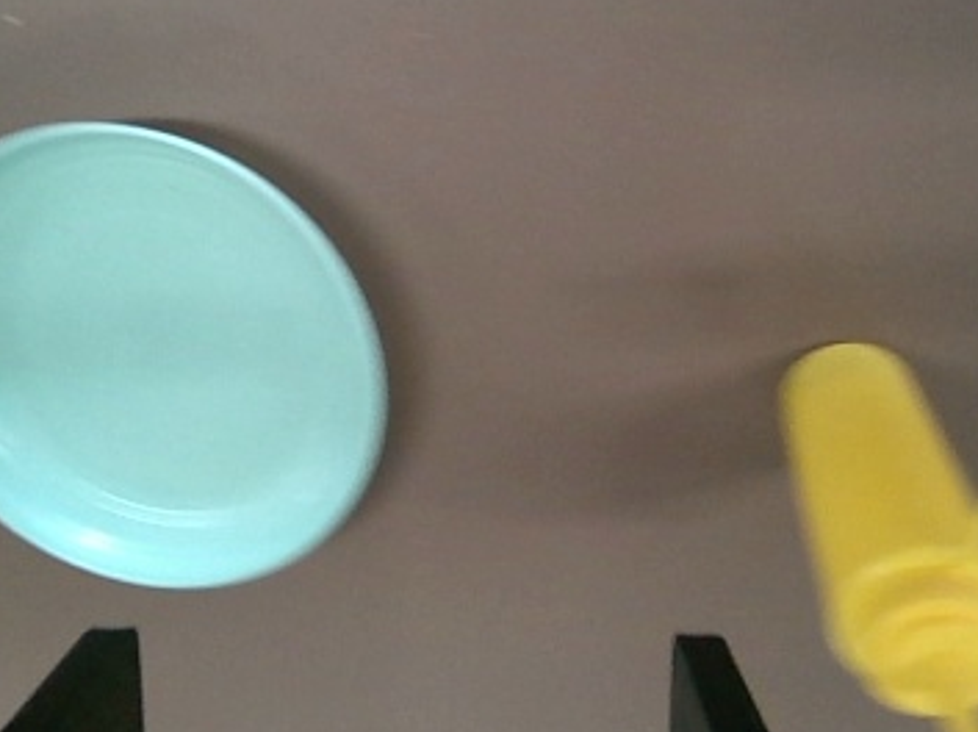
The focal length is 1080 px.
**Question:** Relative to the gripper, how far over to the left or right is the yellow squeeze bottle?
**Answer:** For the fingers to line up with the yellow squeeze bottle, the hand should shift 4.8 in right.

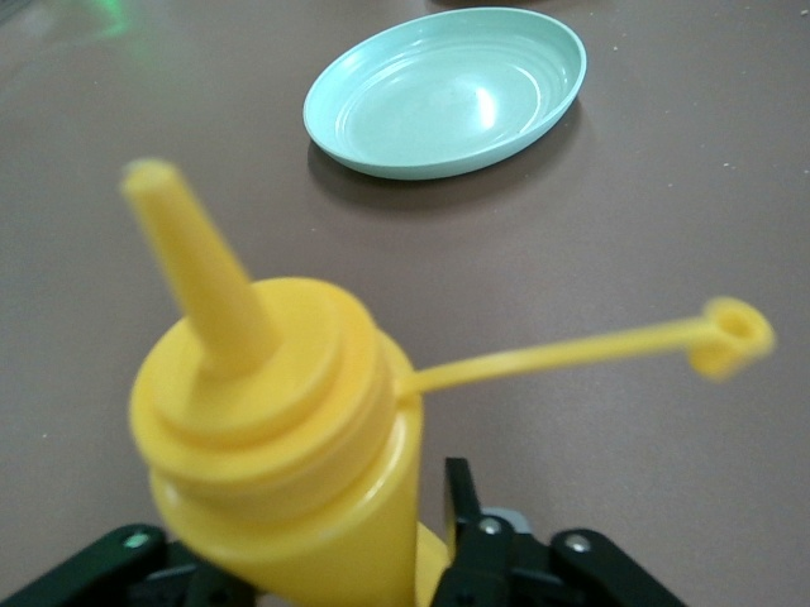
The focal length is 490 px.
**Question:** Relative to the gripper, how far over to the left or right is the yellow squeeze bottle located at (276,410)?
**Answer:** For the fingers to line up with the yellow squeeze bottle located at (276,410), the hand should shift 0.3 in left.

